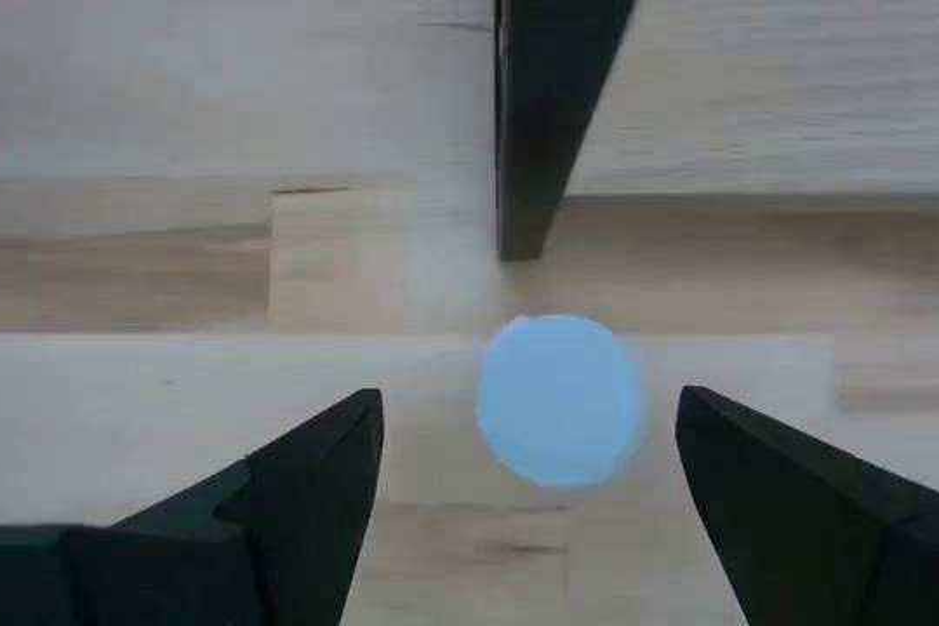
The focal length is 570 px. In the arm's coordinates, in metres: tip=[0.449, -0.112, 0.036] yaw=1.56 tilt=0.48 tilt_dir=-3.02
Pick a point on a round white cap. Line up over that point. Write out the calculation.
Round white cap: pixel (559, 397)
Spot straight below the gripper: (532, 411)
Error right in the picture ~ 0.003 m
Error up in the picture ~ 0.003 m
Picture right, in the arm's axes = (cos(yaw), sin(yaw)) = (cos(1.56), sin(1.56)) = (0.011, 1.000)
Picture up, in the arm's axes = (-sin(yaw), cos(yaw)) = (-1.000, 0.011)
Move = error right * picture right + error up * picture up = 0.003 * (0.011, 1.000) + 0.003 * (-1.000, 0.011) = (-0.003, 0.003) m
Target = tip + move = (0.449, -0.112) + (-0.003, 0.003) = (0.446, -0.109) m
Length of the move = sqrt((-0.003)**2 + 0.003**2) = 0.004 m
Lined up already (within 0.02 m)? 0.004 < 0.02, so yes
